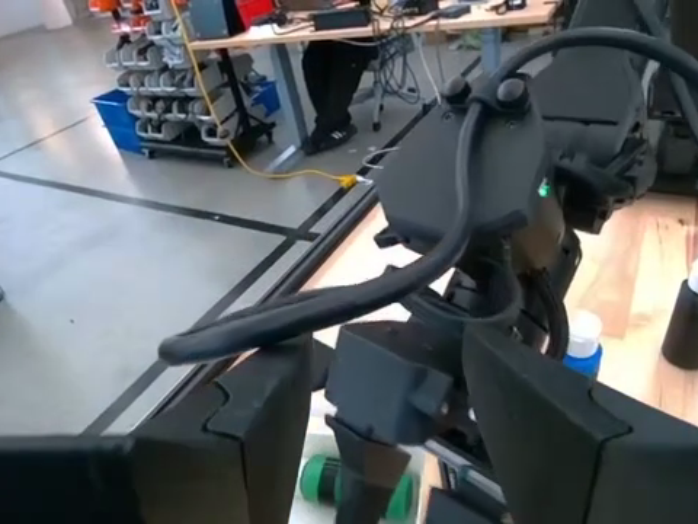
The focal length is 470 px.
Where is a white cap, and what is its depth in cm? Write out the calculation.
Position in the image: (585, 322)
Opposite edges: (582, 356), (587, 311)
Size in the image = √((587 - 582)² + (356 - 311)²) = 45 px
Physical size ≈ 3.1 cm
Distance = focal length · physical size / size in the image = 470 · 3.1 / 45 = 32.4 cm
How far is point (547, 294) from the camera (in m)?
0.220
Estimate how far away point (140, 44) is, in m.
2.818
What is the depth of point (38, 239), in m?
2.705
